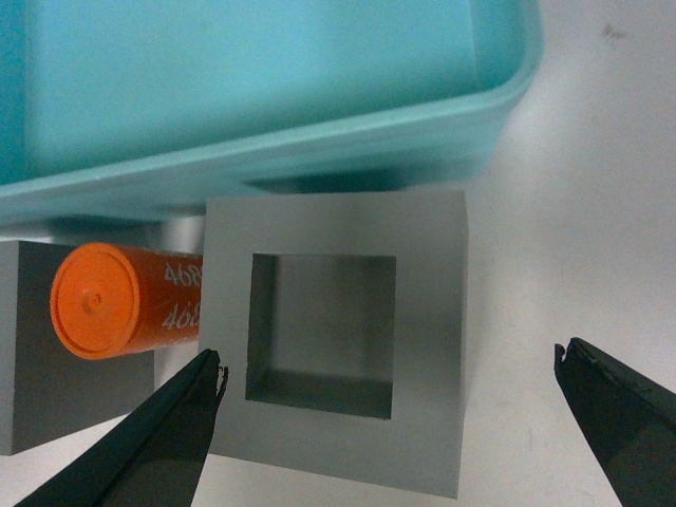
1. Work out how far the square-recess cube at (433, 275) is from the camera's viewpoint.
12.8cm
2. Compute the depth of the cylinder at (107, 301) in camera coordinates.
16.5cm
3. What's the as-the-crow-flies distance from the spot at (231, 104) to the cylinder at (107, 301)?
13.4cm
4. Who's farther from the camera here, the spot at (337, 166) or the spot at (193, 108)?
The spot at (193, 108)
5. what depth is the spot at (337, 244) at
13.8cm
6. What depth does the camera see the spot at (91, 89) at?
27.8cm
